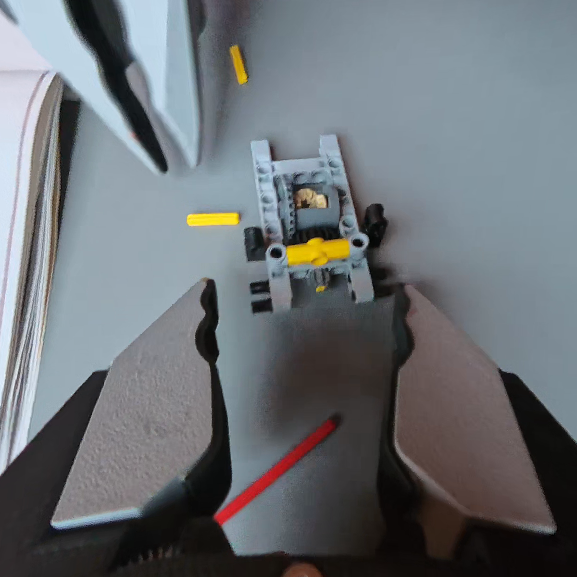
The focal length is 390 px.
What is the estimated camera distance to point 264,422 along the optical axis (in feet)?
0.493

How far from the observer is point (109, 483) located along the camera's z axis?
65 mm

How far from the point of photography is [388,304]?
0.163m

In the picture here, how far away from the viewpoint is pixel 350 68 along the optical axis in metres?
0.210

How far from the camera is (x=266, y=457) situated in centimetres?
14.5

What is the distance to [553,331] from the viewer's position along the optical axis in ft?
0.497

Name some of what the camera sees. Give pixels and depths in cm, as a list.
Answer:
- red axle (277, 470): 14.0 cm

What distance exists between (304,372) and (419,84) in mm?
156

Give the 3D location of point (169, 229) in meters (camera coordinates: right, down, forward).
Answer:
(-0.055, -0.026, 0.186)

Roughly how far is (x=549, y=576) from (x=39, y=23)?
8.09 inches

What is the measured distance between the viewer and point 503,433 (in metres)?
0.071

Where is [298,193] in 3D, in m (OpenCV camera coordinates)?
(0.005, -0.040, 0.171)

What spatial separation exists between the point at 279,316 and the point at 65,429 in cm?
9.9

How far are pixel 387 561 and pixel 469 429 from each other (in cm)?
3.4

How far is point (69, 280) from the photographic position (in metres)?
0.182
